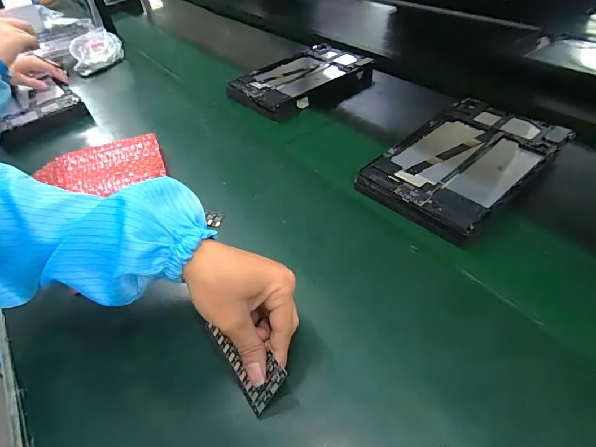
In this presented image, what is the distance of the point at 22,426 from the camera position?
293 mm

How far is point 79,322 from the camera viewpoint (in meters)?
0.361

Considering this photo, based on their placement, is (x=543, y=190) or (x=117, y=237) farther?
(x=543, y=190)

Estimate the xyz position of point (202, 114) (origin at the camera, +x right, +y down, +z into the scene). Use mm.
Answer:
(-168, -191, 627)

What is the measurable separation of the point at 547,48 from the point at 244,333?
69.7 centimetres

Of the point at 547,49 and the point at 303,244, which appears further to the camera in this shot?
the point at 547,49

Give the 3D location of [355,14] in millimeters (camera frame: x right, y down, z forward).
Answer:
(152, -555, 948)

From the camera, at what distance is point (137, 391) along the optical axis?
0.306 m

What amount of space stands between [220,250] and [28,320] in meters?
0.243

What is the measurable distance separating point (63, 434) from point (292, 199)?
1.024 ft

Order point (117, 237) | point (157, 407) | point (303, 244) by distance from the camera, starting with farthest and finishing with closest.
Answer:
point (303, 244) > point (157, 407) > point (117, 237)

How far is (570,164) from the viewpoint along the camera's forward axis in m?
0.458

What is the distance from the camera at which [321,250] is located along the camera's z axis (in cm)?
38.8

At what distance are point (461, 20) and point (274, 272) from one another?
0.886 metres

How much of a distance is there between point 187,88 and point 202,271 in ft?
1.871

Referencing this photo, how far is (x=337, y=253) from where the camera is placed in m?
0.385

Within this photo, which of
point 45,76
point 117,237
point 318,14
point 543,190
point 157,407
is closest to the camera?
point 117,237

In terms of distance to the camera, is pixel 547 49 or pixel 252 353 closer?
pixel 252 353

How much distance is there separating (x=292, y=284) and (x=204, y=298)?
0.220 ft

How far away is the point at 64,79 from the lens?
0.728m

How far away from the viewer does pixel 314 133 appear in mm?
546

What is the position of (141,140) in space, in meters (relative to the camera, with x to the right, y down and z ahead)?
(-0.227, -0.120, 0.517)

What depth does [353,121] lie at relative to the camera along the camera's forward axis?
54.3cm
